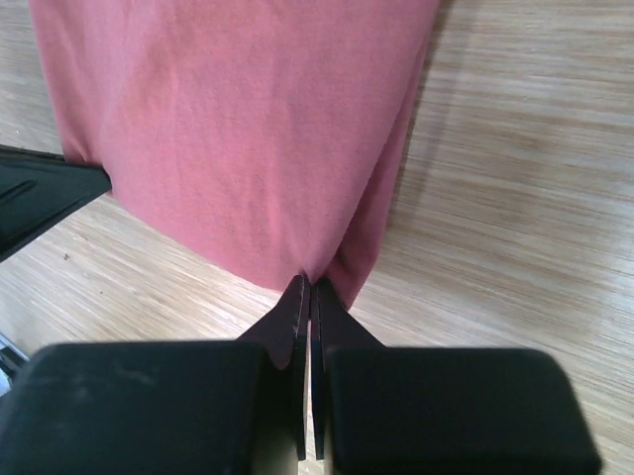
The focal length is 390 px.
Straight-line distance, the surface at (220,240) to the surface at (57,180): 10.2 centimetres.
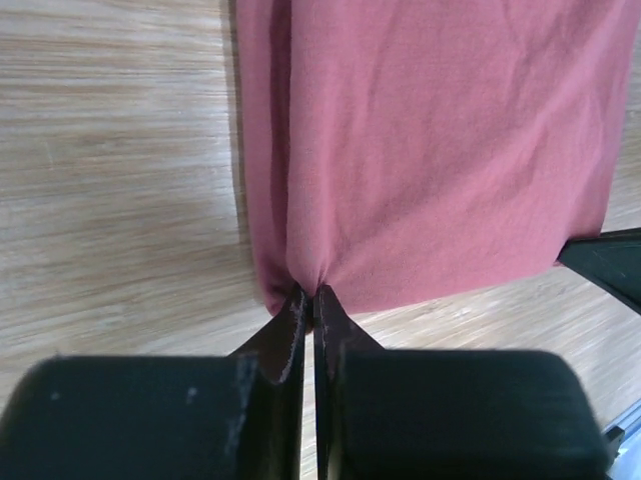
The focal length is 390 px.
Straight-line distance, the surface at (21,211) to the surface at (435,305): 18.3 centimetres.
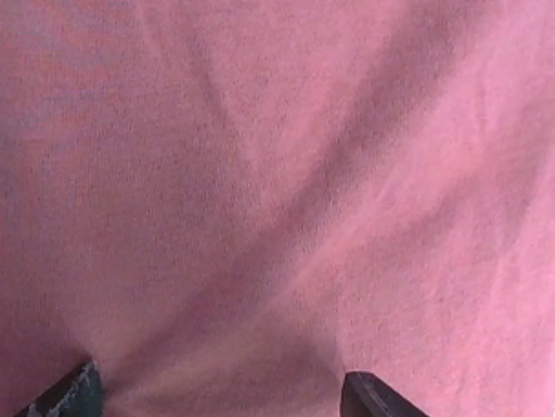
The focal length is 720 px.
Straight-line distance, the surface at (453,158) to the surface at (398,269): 3.0 centimetres.
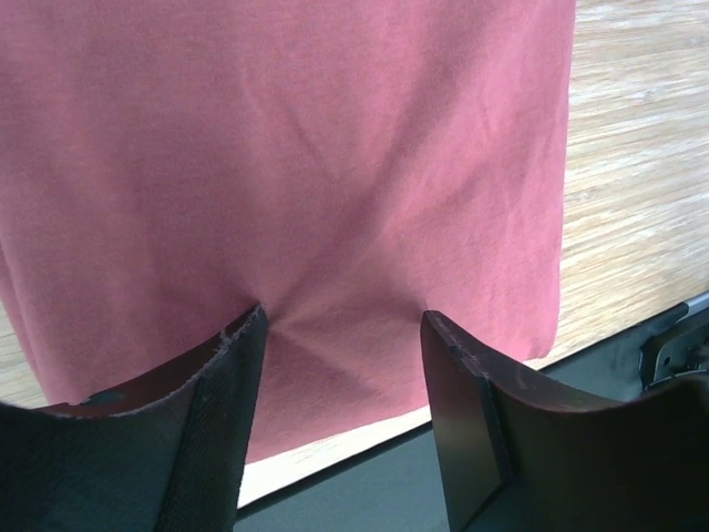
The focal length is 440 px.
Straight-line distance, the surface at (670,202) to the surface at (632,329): 7.8 centimetres.
